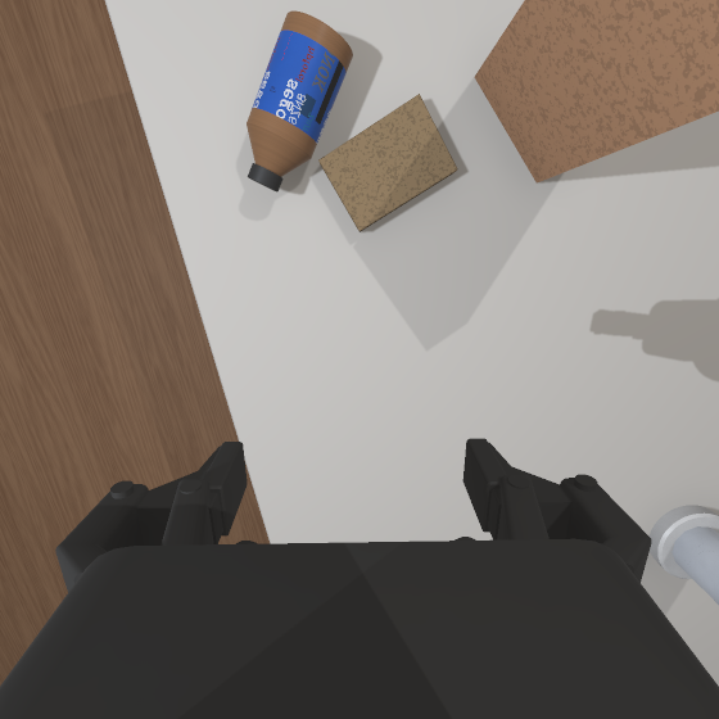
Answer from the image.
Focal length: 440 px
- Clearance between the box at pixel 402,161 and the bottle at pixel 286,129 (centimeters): 0.7 cm
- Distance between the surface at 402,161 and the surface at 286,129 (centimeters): 11.0 cm
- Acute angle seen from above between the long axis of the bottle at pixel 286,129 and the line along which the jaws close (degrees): 64 degrees
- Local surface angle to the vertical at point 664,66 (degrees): 0 degrees
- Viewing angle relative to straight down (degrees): 14 degrees
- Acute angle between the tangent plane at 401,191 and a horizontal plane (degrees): 0 degrees
